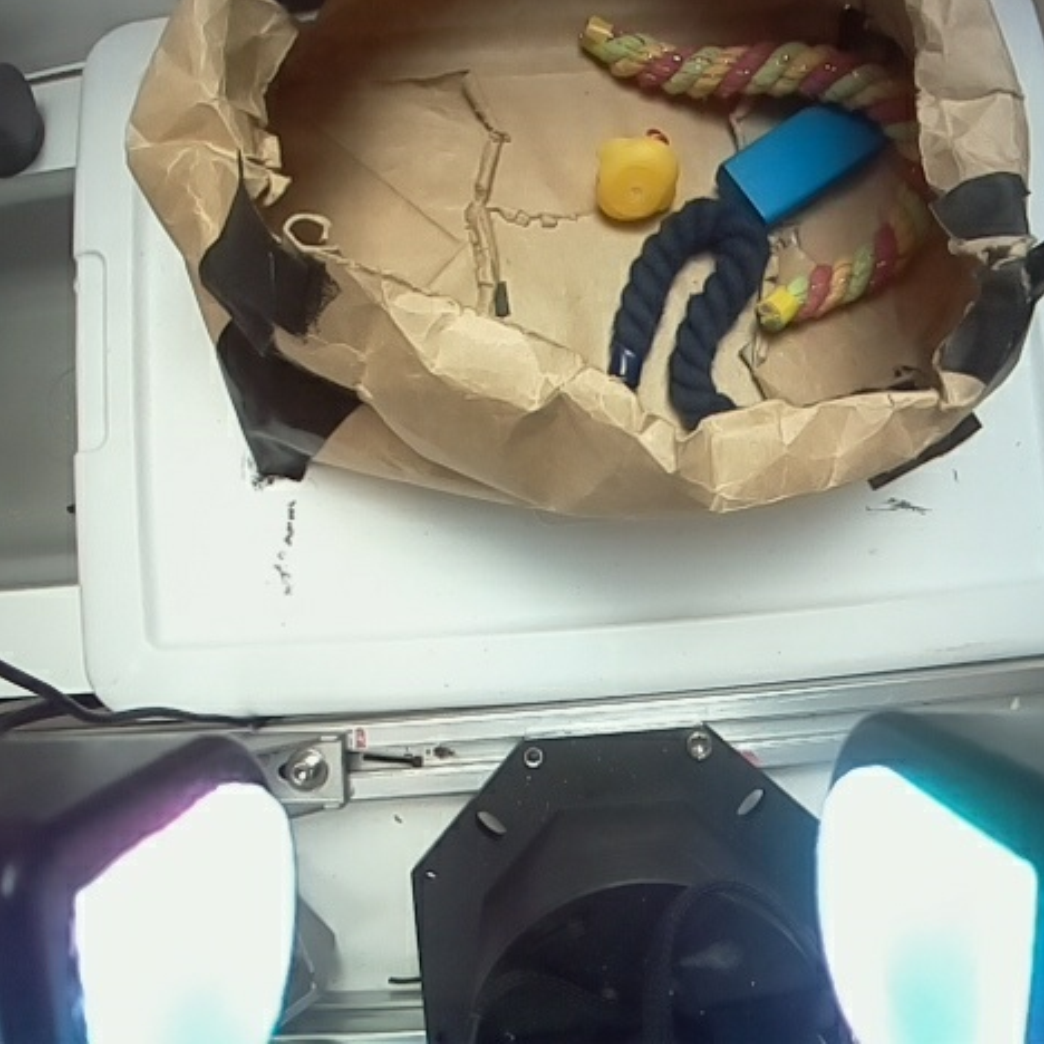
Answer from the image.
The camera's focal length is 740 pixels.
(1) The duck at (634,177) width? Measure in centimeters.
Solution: 3.1 centimeters
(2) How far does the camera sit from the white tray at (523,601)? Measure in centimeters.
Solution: 27.4 centimeters
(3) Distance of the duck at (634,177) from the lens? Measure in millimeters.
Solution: 271 millimeters
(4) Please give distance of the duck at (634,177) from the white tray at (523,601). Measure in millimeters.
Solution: 163 millimeters
